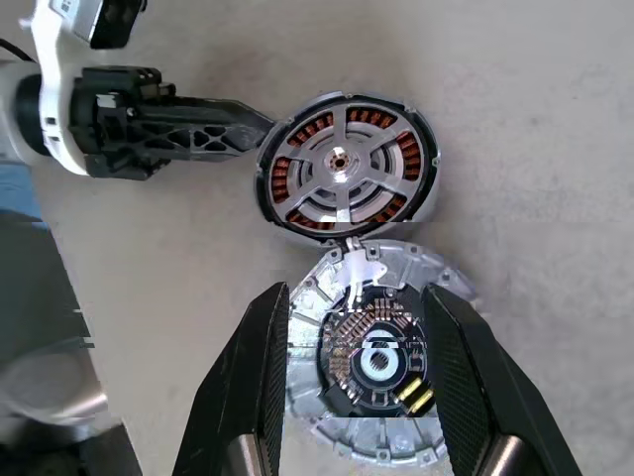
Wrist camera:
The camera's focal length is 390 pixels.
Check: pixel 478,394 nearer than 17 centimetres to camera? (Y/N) Y
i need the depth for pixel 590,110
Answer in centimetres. 19.2 centimetres
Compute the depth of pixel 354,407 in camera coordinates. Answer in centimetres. 14.5 centimetres
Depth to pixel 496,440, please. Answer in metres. 0.060 metres
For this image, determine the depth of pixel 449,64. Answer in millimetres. 226 millimetres
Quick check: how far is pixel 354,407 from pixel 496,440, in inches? 3.6 inches
